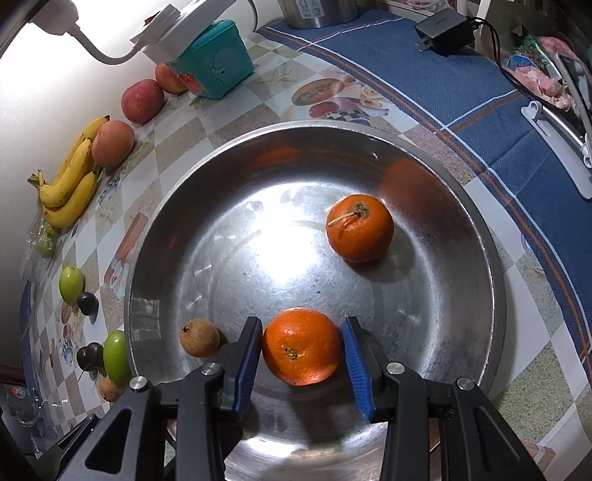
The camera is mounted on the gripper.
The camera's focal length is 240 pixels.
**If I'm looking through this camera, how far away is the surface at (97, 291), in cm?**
21.0 centimeters.

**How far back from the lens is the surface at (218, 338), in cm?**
13.9 centimeters.

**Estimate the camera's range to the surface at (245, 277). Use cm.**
15.9 centimeters.

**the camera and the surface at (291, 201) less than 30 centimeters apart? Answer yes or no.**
Yes.

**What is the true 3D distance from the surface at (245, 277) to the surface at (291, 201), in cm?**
6.0 centimeters.

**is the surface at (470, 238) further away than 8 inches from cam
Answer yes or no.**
No.

